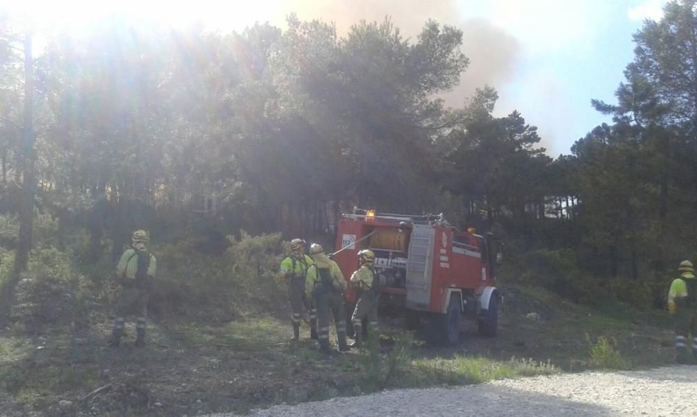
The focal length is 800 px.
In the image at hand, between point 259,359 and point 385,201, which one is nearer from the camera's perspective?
point 259,359

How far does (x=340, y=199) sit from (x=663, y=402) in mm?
20907

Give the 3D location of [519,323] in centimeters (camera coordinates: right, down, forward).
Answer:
(466, 312, 2189)

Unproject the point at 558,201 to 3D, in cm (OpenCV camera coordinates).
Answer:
(1211, -38, 4628)

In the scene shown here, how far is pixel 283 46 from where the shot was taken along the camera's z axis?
2853 centimetres

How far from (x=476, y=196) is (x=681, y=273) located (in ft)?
88.4

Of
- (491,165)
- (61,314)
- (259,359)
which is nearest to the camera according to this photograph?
(259,359)

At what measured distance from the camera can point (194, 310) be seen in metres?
17.5

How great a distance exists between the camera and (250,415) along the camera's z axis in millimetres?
8266

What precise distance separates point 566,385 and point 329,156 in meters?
18.2

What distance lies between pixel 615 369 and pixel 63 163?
13.1 metres

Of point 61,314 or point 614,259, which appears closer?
point 61,314

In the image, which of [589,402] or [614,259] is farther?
[614,259]

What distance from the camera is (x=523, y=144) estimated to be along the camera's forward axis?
156ft

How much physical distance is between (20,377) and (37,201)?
14.8 m

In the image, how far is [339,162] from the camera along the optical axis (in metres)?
28.1

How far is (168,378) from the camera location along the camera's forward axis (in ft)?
32.5

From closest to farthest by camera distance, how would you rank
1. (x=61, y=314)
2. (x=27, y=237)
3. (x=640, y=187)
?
(x=61, y=314)
(x=27, y=237)
(x=640, y=187)

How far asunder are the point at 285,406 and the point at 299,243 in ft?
16.9

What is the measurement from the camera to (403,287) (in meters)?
15.0

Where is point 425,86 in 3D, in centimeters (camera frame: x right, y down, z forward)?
(269, -427, 2805)

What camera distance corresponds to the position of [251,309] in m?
18.7

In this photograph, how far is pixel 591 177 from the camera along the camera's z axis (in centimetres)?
3381
